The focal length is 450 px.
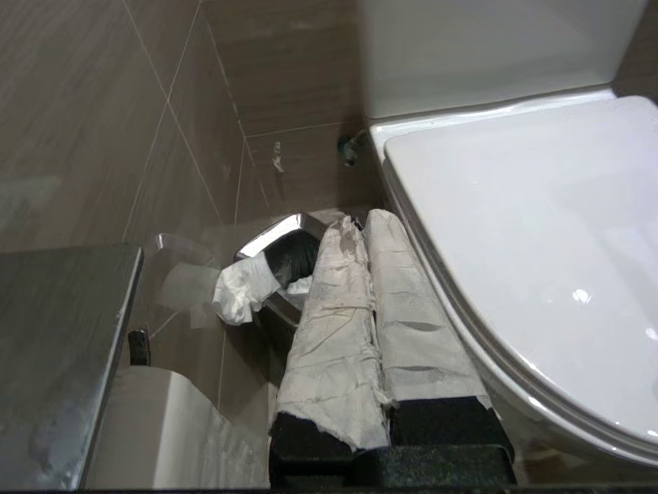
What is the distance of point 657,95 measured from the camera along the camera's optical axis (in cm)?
104.1

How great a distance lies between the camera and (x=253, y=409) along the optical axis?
79.4 centimetres

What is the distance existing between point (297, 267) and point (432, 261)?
0.375 meters

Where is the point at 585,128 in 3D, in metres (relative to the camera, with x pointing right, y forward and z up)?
(0.363, 0.637, 0.168)

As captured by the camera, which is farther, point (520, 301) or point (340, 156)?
point (340, 156)

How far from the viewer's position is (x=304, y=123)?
1.038 meters

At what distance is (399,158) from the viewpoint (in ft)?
2.102

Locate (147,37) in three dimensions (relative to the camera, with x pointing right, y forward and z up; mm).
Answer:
(-222, 540, 256)

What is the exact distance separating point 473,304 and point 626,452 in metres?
0.182

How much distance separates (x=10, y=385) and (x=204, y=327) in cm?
42.4

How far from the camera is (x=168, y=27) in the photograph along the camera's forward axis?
619mm

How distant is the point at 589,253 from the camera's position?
498 mm

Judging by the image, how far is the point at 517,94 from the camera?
2.373 ft

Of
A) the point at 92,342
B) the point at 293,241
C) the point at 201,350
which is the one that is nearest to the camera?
the point at 92,342

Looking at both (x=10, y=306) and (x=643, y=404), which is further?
(x=643, y=404)

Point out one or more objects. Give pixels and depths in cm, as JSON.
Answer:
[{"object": "waste bin", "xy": [279, 237], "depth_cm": 80.1}, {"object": "toilet bowl", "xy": [566, 274], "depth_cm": 48.4}]

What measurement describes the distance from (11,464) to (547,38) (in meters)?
0.760

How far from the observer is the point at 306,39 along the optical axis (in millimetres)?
889
